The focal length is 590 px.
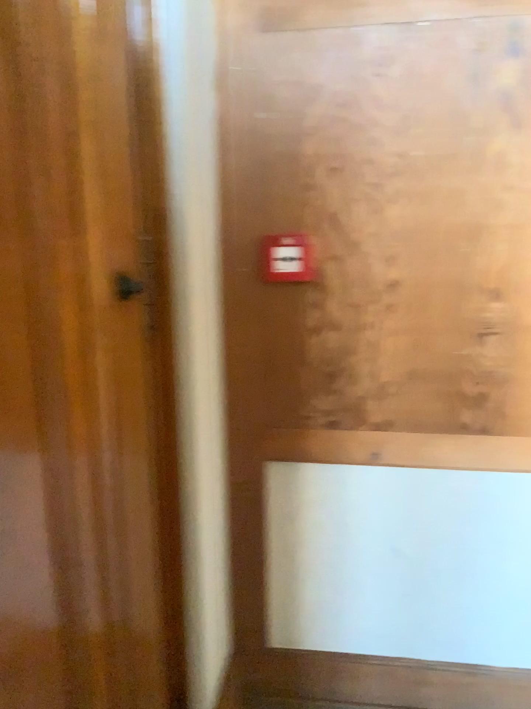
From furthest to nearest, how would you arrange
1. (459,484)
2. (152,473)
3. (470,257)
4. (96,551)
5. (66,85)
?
(459,484) > (470,257) > (152,473) > (96,551) > (66,85)

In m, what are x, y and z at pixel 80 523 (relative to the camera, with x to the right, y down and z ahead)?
(-0.33, 0.32, 1.07)

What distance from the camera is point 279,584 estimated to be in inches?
75.2

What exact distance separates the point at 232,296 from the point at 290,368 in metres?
0.27

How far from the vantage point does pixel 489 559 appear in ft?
5.87

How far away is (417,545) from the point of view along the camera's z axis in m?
1.81

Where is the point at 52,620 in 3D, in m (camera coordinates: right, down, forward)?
(-0.35, 0.46, 0.99)

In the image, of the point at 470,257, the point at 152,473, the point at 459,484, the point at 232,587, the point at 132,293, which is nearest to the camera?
the point at 132,293

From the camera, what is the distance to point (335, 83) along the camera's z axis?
157 centimetres

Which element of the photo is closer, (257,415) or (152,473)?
(152,473)

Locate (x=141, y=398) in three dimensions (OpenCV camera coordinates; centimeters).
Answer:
(-30, 13, 144)

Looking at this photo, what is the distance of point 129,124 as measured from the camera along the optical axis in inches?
51.5

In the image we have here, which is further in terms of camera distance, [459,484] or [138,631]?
[459,484]

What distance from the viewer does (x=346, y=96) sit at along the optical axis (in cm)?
157

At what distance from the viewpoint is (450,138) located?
155cm

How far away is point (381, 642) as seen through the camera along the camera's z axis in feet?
6.21

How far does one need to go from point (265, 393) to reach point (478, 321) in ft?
2.10

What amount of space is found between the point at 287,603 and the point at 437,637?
0.48 meters

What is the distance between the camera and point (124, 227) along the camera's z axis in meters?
1.23

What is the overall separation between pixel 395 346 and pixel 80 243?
97 cm

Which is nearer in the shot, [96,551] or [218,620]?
[96,551]

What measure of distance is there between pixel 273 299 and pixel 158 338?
0.39 meters

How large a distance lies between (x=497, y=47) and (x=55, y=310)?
129 cm
